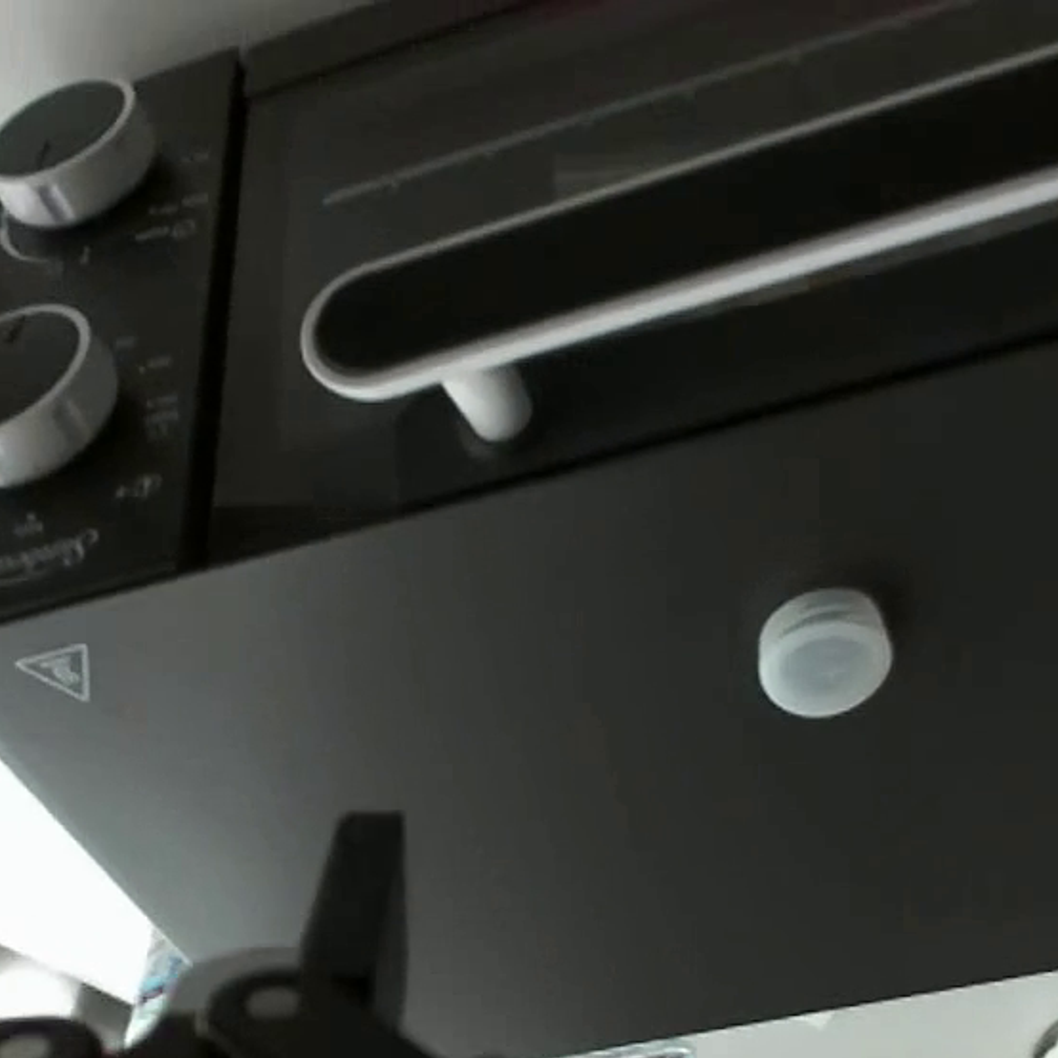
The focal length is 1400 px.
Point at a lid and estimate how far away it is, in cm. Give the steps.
Location: (827, 655)
Endpoints: (756, 670), (888, 638)
Size in the image = sqrt((888 - 756)^2 + (670 - 638)^2) = 136 px
True size ≈ 2.6 cm
Depth = focal length * true size / size in the image = 1400 * 2.6 / 136 = 26.8 cm
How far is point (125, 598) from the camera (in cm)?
27.6
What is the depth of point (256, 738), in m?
0.304
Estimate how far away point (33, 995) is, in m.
0.753
